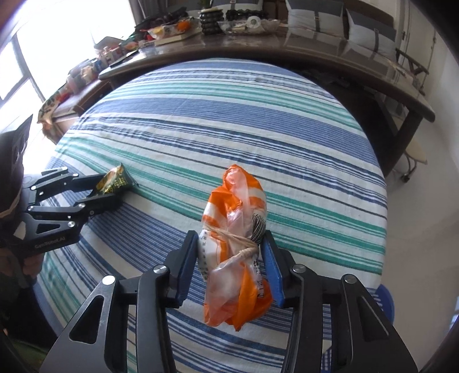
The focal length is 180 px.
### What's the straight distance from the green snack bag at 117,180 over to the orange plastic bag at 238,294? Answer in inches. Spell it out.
seven inches

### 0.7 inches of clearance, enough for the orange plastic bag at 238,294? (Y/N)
N

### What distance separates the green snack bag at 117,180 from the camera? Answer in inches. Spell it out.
seven inches

